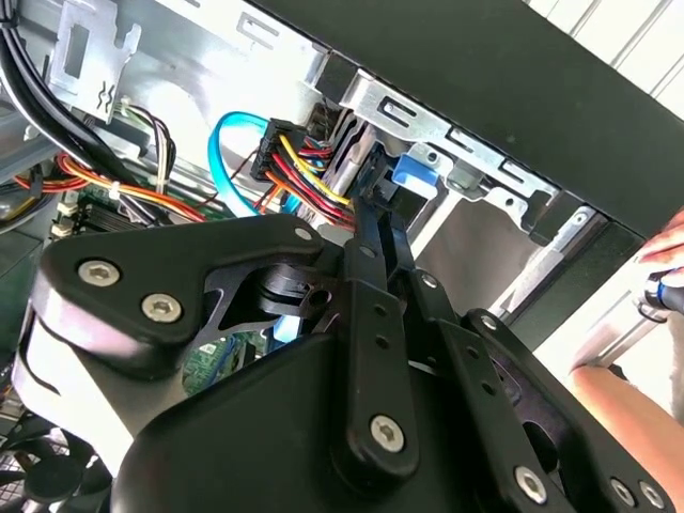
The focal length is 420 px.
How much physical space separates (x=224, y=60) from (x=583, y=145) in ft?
0.75

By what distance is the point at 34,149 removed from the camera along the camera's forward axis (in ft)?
0.78

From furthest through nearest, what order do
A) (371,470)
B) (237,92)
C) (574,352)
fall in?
(574,352) > (237,92) > (371,470)

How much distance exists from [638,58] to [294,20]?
285 millimetres

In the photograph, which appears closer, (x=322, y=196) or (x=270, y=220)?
(x=270, y=220)

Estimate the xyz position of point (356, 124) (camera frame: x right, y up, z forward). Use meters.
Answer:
(0.007, 0.060, 0.196)

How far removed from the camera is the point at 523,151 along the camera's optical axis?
0.13 m

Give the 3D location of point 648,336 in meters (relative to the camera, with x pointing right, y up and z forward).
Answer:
(0.302, -0.081, 0.412)

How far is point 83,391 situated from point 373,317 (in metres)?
0.05

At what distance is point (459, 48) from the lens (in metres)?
0.12

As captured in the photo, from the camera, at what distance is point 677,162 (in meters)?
0.14

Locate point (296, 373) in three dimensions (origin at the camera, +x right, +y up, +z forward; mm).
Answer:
(-8, -22, 77)

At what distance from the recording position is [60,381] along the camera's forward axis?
0.07 m

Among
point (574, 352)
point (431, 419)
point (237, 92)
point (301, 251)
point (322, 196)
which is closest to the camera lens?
point (431, 419)

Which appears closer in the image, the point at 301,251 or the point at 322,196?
the point at 301,251

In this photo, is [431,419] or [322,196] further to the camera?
[322,196]

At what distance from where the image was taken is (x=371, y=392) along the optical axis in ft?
0.23

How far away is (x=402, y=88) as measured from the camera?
0.403ft

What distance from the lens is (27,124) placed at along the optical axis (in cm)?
22.4

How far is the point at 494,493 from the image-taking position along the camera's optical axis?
0.06 meters

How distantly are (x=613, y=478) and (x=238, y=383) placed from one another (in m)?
0.07

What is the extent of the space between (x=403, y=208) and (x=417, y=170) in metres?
0.02
